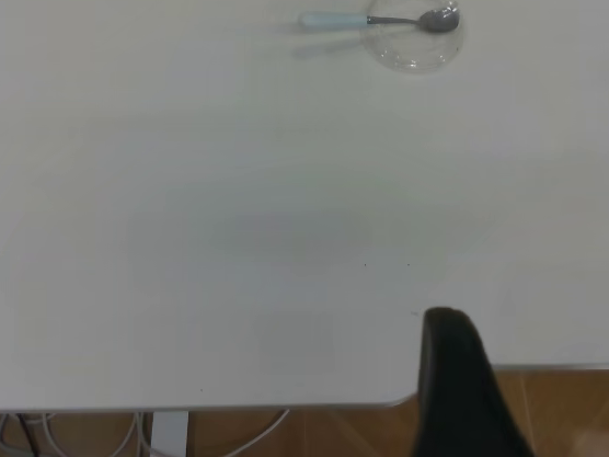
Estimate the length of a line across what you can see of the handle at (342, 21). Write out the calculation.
Actual size ~ 5.9 cm
Endpoints: (299, 21), (367, 21)
Size in pixels = 367 - 299 = 68 px
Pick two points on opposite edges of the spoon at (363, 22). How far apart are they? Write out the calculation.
Actual size ~ 13.3 cm
Endpoints: (305, 27), (459, 16)
Size in pixels = sqrt((459 - 305)**2 + (27 - 16)**2) = 154 px
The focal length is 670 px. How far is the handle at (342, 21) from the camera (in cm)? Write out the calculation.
Distance = focal length * actual size / size in pixels = 670 * 5.9 / 68 = 58.1 cm
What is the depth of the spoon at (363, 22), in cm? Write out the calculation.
Distance = focal length * actual size / size in pixels = 670 * 13.3 / 154 = 57.9 cm
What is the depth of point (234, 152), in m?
0.521
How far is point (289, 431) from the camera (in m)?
1.356
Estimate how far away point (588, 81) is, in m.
0.560
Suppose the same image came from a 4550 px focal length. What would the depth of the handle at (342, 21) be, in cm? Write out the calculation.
Distance = focal length * actual size / size in pixels = 4550 * 5.9 / 68 = 394.8 cm
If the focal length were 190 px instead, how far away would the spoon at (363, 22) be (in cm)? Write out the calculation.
Distance = focal length * actual size / size in pixels = 190 * 13.3 / 154 = 16.4 cm
